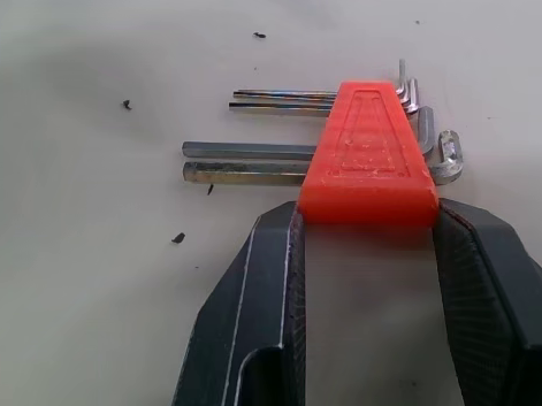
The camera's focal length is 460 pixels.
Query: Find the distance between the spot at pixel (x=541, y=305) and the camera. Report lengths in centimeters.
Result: 5.9
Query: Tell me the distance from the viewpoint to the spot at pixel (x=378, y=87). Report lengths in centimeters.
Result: 11.8
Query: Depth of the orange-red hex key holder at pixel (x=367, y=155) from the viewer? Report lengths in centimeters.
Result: 9.8
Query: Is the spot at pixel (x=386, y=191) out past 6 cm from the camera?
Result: Yes.
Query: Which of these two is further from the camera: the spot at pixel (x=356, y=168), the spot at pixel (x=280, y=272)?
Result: spot at pixel (x=356, y=168)
